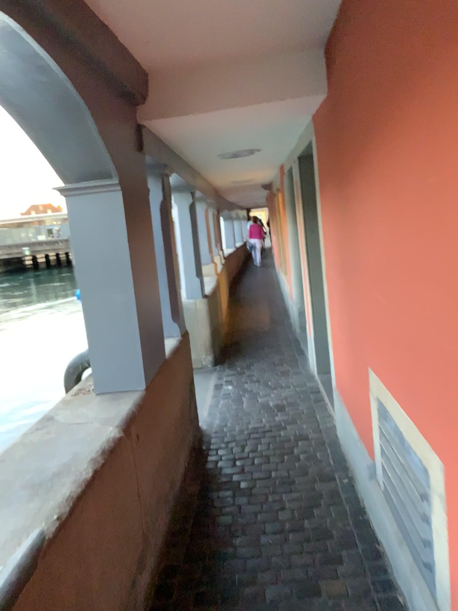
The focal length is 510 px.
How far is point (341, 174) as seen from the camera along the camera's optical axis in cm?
221

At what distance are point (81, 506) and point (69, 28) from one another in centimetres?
150

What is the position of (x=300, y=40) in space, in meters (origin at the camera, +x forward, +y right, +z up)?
(2.35, 0.33, 1.18)

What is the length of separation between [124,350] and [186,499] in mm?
953

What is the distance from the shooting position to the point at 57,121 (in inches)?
75.3

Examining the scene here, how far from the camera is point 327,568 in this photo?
2.08m

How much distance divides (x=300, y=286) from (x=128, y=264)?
2.61 m

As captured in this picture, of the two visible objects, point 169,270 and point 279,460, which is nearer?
point 279,460

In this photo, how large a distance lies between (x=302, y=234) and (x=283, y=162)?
776mm

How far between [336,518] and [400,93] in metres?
1.92

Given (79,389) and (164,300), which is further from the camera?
(164,300)

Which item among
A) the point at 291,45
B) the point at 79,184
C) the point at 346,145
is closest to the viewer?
the point at 346,145

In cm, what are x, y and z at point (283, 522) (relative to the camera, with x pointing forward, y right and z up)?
(244, 27, -107)

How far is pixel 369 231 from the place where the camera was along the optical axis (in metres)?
1.84

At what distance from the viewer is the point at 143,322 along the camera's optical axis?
241 cm

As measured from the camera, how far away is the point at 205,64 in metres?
2.52

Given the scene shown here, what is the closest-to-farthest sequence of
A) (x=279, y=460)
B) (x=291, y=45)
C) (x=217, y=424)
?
(x=291, y=45), (x=279, y=460), (x=217, y=424)

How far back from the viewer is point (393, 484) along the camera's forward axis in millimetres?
1937

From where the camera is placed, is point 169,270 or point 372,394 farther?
point 169,270

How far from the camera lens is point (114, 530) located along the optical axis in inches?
69.1

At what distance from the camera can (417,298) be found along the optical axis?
1.37 meters

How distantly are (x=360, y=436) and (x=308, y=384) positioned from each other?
6.07ft

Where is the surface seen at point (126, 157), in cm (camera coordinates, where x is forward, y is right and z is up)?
(240, -48, 66)
